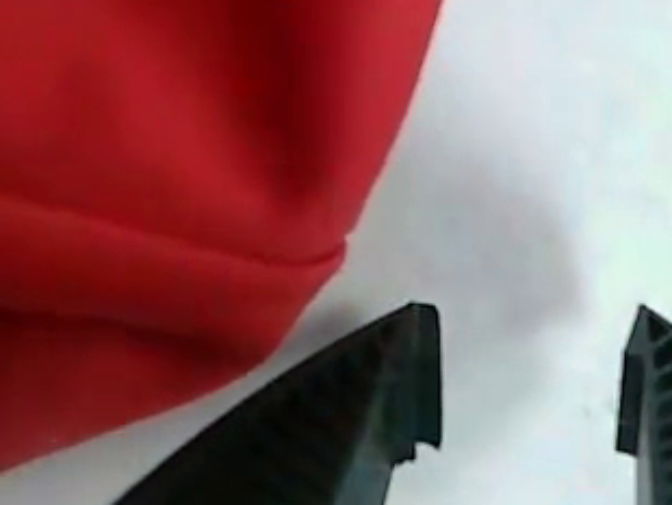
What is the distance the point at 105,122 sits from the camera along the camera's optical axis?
117 millimetres

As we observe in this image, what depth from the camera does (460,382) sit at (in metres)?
0.127

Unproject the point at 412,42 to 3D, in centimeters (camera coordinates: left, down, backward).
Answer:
(-0.9, -2.6, -12.0)

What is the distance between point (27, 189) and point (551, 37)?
6.6cm

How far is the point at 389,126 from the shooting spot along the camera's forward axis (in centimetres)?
12.1

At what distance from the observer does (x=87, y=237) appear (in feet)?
0.384

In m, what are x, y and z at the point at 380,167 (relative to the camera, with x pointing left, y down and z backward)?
(-0.005, -0.011, -0.122)

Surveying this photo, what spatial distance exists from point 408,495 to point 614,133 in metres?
0.055

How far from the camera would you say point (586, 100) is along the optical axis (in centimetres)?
12.6

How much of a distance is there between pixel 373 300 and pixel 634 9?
5.2 centimetres

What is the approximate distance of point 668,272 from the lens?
0.130 meters

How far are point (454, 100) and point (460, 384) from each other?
0.037 metres

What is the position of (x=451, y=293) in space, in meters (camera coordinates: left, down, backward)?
(-0.015, 0.005, -0.126)

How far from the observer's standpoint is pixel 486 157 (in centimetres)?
12.4

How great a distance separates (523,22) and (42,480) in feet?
0.261

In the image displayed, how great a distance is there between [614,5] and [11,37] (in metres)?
0.073

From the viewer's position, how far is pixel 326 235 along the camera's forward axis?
0.122 meters

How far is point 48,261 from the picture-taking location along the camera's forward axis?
0.383ft
